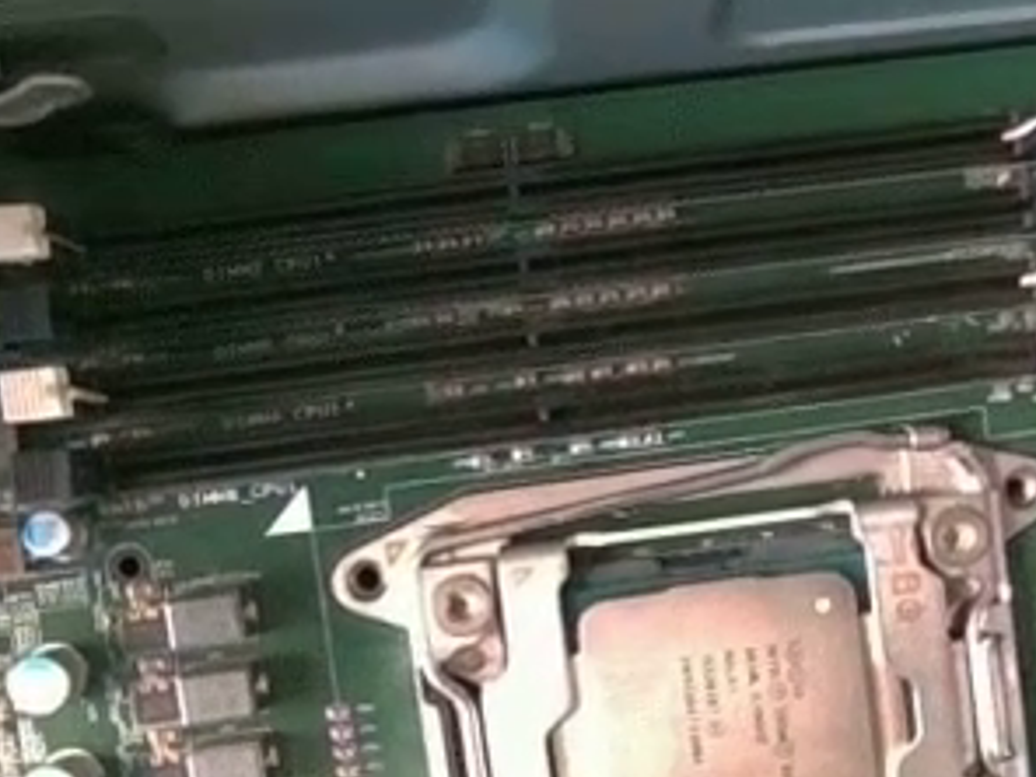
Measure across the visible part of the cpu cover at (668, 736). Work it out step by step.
Real size ≈ 8.4 cm
Opposite edges: (427, 772), (1019, 685)
Size in pixels = √((1019 - 427)² + (772 - 685)²) = 598 px
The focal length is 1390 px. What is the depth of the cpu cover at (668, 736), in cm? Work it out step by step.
Depth = focal length × real size / size in pixels = 1390 × 8.4 / 598 = 19.5 cm
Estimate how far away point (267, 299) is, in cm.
18.6
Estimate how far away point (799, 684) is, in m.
0.190
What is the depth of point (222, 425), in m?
0.190
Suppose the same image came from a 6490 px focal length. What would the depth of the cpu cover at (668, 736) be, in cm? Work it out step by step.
Depth = focal length × real size / size in pixels = 6490 × 8.4 / 598 = 91.2 cm
